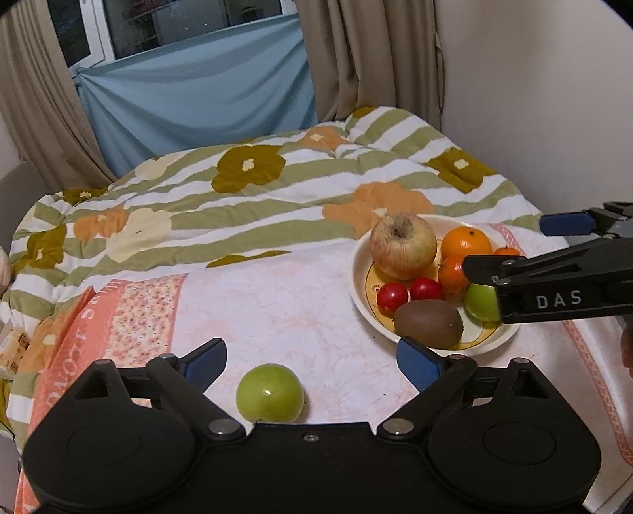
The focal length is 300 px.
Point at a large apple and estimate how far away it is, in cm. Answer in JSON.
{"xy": [403, 243], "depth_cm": 28.0}
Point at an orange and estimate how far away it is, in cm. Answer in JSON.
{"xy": [451, 277], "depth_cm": 26.5}
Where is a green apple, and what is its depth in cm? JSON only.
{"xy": [269, 393], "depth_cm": 20.8}
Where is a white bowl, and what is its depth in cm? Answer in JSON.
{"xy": [499, 336], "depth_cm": 22.5}
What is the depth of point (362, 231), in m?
0.68
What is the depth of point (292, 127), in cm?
138.3
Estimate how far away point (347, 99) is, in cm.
107.9
